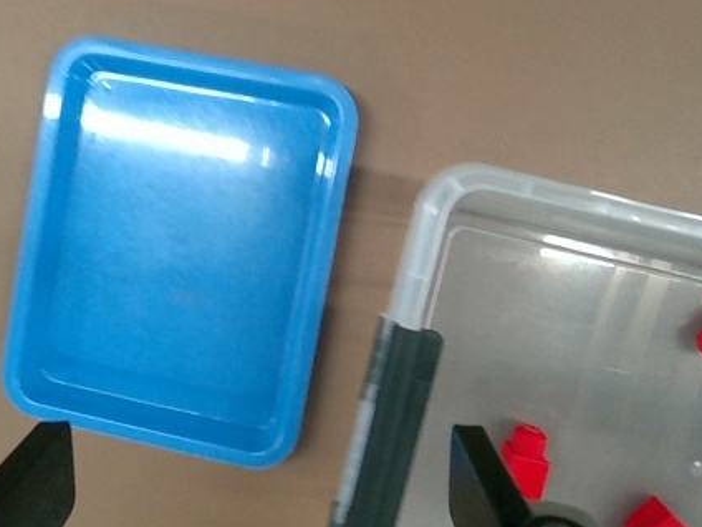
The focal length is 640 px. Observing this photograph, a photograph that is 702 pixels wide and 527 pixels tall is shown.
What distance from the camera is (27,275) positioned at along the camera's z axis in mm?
538

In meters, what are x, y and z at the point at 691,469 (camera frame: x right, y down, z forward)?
(0.285, 0.172, 0.573)

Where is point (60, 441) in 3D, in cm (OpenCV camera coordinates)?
(-6.5, 4.0, 14.2)

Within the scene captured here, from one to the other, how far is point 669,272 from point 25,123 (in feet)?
1.87

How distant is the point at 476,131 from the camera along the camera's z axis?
545 mm

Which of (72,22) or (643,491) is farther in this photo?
(643,491)

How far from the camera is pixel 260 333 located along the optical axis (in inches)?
22.28

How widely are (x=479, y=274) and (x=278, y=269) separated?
171mm

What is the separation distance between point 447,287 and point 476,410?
0.356ft

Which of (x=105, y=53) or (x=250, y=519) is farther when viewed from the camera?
(x=250, y=519)

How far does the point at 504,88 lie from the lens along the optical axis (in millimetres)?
541

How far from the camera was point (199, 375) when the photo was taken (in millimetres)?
571

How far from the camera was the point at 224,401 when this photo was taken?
57.3 cm

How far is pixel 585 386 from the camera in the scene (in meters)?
0.57

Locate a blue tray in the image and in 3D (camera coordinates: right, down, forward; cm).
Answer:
[179,262], at (-15.2, -0.1, 56.0)

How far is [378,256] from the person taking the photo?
558 millimetres

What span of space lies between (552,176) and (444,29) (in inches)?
6.05
